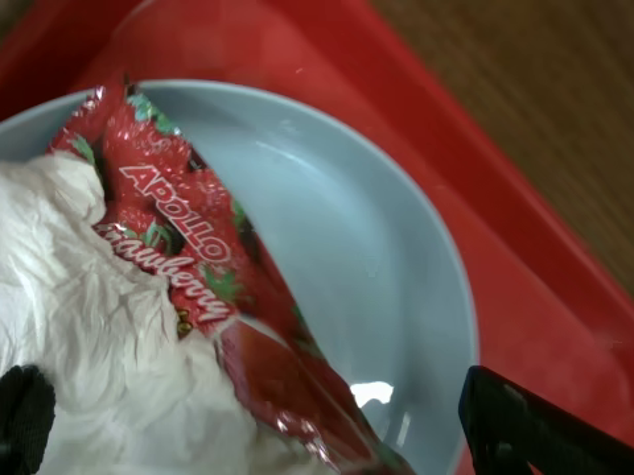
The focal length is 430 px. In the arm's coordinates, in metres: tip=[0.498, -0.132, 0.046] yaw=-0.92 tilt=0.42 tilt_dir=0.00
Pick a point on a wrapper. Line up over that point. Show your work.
Wrapper: at (175, 226)
Going straight down, the gripper lands at: (234, 355)
Gap right in the image: about -0.016 m
Gap up in the image: about 0.036 m
Image right, in the arm's axes = (cos(yaw), sin(yaw)) = (cos(-0.92), sin(-0.92)) = (0.606, -0.796)
Image up, in the arm's axes = (-sin(yaw), cos(yaw)) = (0.796, 0.606)
Move = gap right * image right + gap up * image up = -0.016 * (0.606, -0.796) + 0.036 * (0.796, 0.606) = (0.019, 0.035) m
New position = tip + move = (0.498, -0.132) + (0.019, 0.035) = (0.517, -0.097) m
Length of the move = sqrt(0.019^2 + 0.035^2) = 0.040 m
Lined up before the move (within 0.02 m)? 0.040 >= 0.02, so no
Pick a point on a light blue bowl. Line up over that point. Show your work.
Light blue bowl: at (342, 215)
Going straight down, the gripper lands at: (234, 355)
Gap right in the image: about 0.044 m
Gap up in the image: about 0.036 m
Image right, in the arm's axes = (cos(yaw), sin(yaw)) = (cos(-0.92), sin(-0.92)) = (0.606, -0.796)
Image up, in the arm's axes = (-sin(yaw), cos(yaw)) = (0.796, 0.606)
Move = gap right * image right + gap up * image up = 0.044 * (0.606, -0.796) + 0.036 * (0.796, 0.606) = (0.055, -0.013) m
New position = tip + move = (0.498, -0.132) + (0.055, -0.013) = (0.553, -0.145) m
Length of the move = sqrt(0.055^2 + (-0.013)^2) = 0.057 m
Lined up before the move (within 0.02 m)? 0.057 >= 0.02, so no
